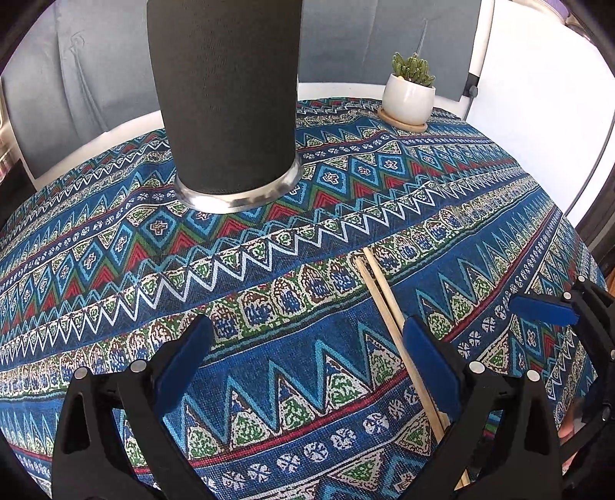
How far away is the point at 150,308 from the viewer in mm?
116

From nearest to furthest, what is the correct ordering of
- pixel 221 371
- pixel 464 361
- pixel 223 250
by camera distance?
pixel 464 361
pixel 221 371
pixel 223 250

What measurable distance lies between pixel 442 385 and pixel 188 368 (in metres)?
0.10

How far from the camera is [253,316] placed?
0.12m

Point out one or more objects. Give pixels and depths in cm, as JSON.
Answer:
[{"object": "woven cloth", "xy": [307, 239], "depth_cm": 15.4}, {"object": "holder", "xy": [227, 92], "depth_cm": 10.5}]

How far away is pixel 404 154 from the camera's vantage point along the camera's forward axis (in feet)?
0.73

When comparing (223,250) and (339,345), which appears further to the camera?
(223,250)

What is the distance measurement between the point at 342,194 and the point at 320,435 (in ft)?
0.55

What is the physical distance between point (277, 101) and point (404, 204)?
0.13 metres

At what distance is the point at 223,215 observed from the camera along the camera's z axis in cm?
16.4

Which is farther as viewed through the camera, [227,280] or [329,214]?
[329,214]

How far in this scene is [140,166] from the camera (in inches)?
7.69

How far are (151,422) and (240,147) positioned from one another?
149mm

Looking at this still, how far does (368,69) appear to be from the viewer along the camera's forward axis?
396mm

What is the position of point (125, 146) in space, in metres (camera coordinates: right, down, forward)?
(-0.253, -0.145, 0.234)

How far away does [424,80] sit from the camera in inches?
9.71

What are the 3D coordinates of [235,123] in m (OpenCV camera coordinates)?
(-0.043, -0.077, 0.123)

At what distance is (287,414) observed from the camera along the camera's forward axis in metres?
0.09
